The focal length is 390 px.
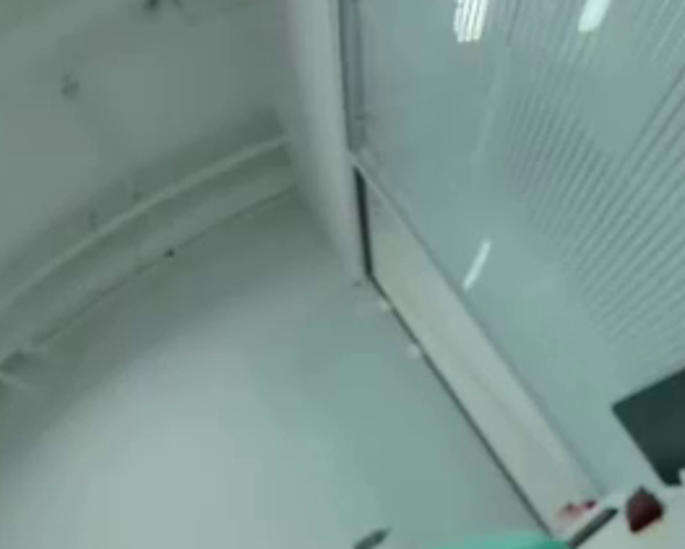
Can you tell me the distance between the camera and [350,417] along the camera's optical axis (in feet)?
6.734

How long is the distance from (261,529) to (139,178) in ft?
7.659

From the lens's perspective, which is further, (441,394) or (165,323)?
(165,323)

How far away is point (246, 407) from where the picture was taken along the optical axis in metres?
2.408

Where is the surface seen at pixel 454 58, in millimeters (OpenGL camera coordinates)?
(214, 483, -833)

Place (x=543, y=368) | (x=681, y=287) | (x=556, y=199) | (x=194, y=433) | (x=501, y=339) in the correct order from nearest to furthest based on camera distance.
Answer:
1. (x=681, y=287)
2. (x=556, y=199)
3. (x=543, y=368)
4. (x=501, y=339)
5. (x=194, y=433)

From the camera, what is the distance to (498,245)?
0.950 meters

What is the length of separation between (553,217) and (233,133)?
2.522m

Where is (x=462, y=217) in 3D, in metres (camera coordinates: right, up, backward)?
(0.320, 0.168, -1.075)

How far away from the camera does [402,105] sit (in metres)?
1.145

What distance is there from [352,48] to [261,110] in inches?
63.85

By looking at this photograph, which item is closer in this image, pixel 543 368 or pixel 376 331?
pixel 543 368

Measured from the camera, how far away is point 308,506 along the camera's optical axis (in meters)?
2.042

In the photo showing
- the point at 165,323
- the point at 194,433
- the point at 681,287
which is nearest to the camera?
the point at 681,287

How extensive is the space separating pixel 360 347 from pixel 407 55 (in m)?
1.578

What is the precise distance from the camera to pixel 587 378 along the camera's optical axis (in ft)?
2.548

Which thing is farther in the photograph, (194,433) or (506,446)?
(194,433)

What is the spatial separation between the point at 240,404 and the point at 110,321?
1264mm

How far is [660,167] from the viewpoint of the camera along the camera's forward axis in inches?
17.86

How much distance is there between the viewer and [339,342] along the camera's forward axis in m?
2.283

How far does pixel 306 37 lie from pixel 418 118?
0.771 m

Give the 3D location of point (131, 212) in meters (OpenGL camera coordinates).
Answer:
(-1.348, 0.434, -2.615)

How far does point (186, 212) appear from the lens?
114.75 inches
